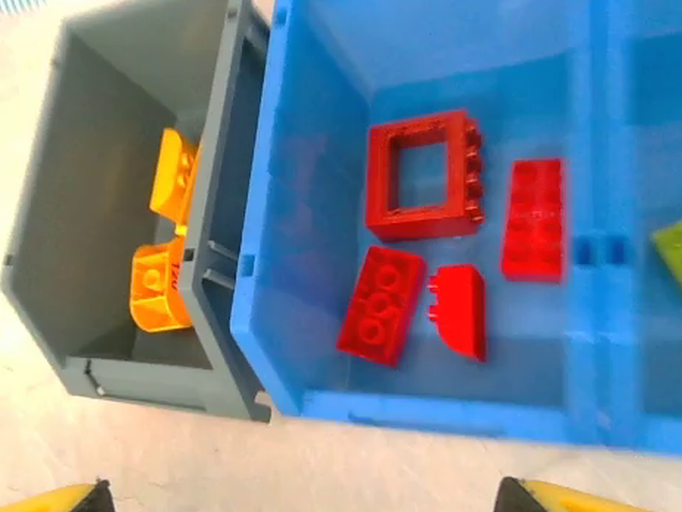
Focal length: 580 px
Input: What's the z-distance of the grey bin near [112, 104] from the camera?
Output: Its depth is about 16.2 in.
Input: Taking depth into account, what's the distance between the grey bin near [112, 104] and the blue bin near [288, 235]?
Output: 8.2 in or so.
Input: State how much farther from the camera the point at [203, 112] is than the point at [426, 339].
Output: Roughly 4.9 in.
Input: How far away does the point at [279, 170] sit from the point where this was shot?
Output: Depth: 11.4 in.
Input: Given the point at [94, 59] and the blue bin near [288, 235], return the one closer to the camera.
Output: Going with the blue bin near [288, 235].
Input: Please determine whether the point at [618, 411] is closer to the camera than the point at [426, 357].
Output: yes
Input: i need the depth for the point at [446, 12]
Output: 12.8 in or so.
